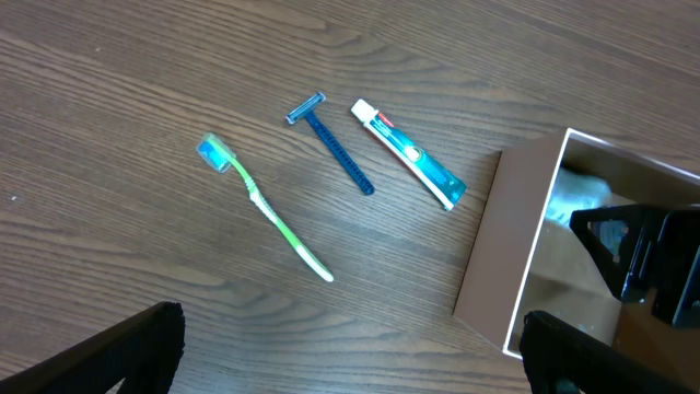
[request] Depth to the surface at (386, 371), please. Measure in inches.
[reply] 14.1
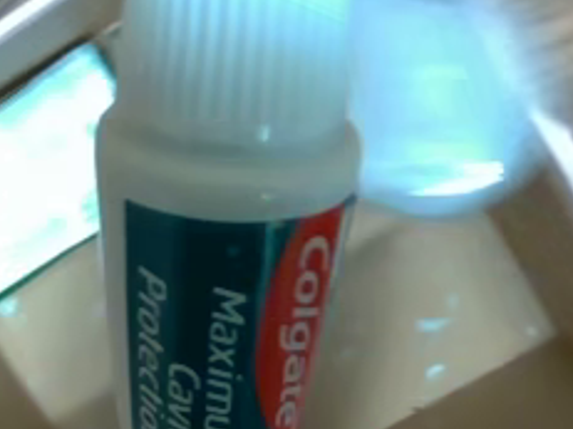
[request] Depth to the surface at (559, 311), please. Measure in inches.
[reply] 11.6
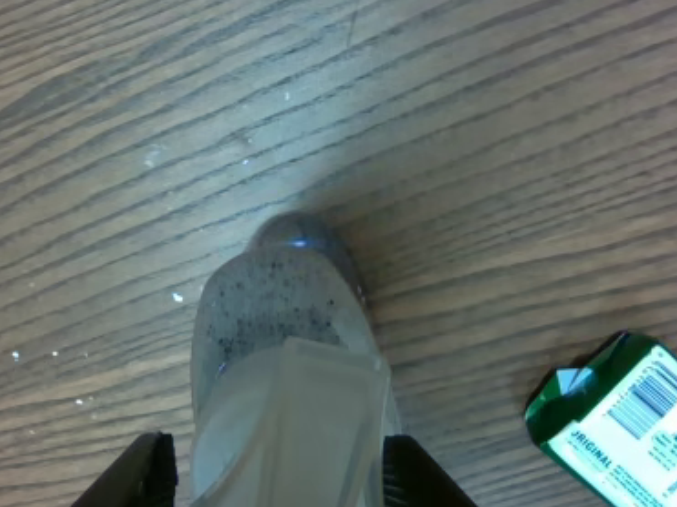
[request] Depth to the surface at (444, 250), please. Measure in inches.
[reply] 9.2
